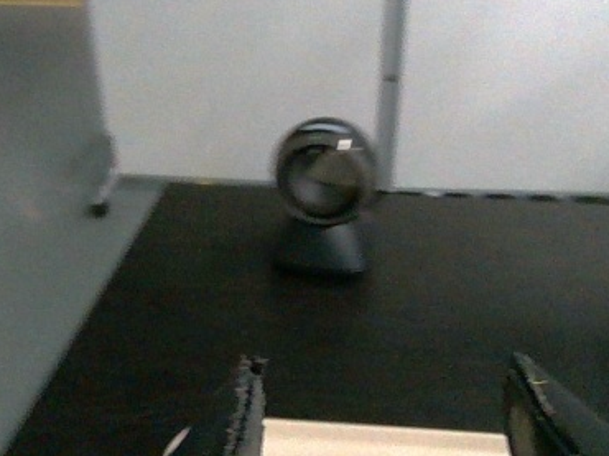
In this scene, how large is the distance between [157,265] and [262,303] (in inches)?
4.46

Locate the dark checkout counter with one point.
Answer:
(488, 308)

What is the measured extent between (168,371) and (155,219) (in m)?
0.224

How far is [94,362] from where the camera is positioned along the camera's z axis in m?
0.500

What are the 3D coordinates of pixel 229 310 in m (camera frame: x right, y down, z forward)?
(-0.062, 0.068, 0.555)

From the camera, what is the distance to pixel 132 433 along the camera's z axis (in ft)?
1.453

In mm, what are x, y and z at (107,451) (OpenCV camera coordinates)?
(-126, 144, 429)

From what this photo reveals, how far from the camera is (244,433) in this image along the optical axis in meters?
0.086

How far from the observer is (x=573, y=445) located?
78 mm

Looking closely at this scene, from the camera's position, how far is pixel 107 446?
0.433 meters

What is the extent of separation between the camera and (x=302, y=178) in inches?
22.62

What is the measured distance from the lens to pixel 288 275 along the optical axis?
0.596m

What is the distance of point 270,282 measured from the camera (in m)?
0.587
